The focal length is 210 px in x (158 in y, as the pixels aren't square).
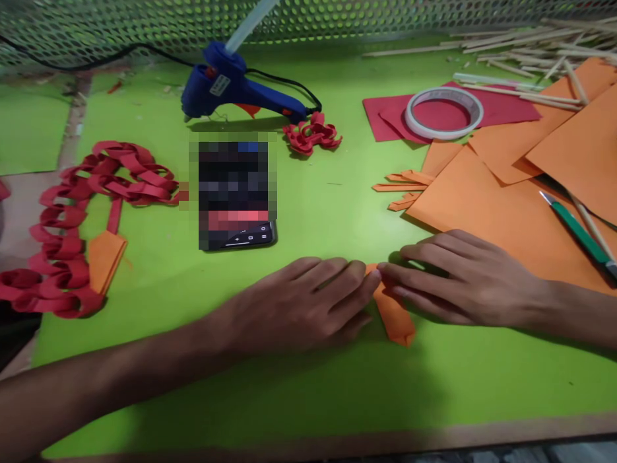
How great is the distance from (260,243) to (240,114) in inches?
8.50

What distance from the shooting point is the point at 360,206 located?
230mm

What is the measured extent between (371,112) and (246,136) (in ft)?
0.53

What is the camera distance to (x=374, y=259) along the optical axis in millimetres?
211

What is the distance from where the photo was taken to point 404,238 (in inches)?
8.34

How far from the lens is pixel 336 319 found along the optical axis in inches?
6.18

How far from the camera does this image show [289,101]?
0.800ft

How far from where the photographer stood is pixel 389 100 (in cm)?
25.7

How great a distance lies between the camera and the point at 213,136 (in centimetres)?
27.1

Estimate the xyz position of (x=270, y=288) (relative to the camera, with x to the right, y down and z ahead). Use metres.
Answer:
(-0.026, 0.056, 0.163)

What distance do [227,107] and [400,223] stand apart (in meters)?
0.29

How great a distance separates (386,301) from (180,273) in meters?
0.21

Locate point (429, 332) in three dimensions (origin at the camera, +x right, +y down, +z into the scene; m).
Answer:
(0.118, 0.130, 0.184)

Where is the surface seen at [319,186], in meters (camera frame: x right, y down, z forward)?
(0.015, -0.069, 0.244)

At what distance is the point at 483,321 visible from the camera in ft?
0.46

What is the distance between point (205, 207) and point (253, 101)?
0.619ft

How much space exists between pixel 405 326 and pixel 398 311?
1.9cm

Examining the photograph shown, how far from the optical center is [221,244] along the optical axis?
23.7 cm
